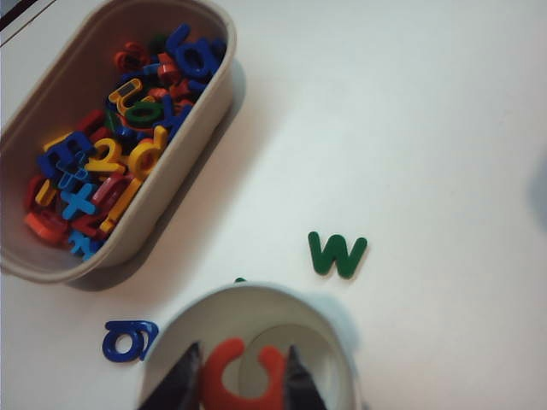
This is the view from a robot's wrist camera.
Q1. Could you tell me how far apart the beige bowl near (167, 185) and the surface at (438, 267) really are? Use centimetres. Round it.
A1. Around 15 centimetres.

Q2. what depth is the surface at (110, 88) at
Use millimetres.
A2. Around 272 millimetres.

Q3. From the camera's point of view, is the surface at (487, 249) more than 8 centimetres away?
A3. Yes.

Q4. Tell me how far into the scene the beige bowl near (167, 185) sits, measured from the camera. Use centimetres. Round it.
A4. Around 22 centimetres.

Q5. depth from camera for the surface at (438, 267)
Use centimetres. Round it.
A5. Around 20 centimetres.

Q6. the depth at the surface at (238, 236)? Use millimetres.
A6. Around 232 millimetres.

